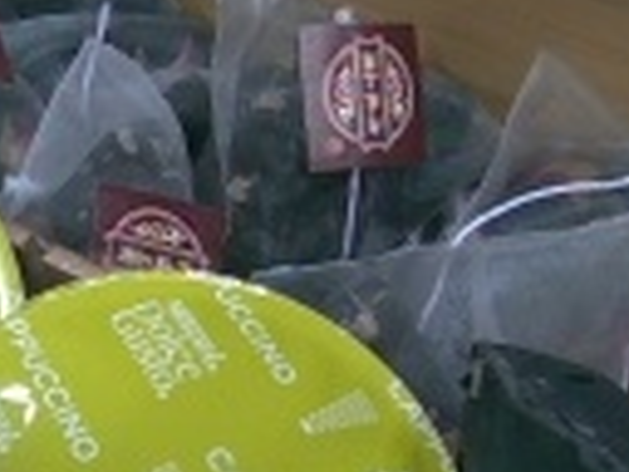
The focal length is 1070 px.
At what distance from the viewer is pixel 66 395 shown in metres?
0.08

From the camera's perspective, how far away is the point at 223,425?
0.09 m

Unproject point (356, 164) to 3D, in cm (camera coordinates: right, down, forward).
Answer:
(0.5, -1.0, 15.9)

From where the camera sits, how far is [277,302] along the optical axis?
96mm

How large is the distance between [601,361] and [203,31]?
8.2 centimetres

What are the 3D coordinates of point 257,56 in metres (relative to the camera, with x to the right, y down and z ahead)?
(-0.009, -0.025, 0.158)

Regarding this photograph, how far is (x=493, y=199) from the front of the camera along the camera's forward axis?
0.16 meters

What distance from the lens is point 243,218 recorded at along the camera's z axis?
0.16 meters

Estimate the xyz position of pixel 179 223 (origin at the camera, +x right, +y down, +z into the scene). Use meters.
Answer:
(-0.019, -0.002, 0.151)

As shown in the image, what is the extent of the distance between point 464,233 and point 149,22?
6.2 cm

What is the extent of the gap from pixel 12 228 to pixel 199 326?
0.05 m

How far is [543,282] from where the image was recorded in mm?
148

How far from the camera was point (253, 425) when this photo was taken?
87mm

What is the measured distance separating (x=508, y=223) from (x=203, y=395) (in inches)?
3.12

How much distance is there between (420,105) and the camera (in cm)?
16.3

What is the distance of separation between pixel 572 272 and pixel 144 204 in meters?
0.06

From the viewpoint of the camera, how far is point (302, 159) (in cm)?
15.9

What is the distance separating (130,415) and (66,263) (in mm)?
46
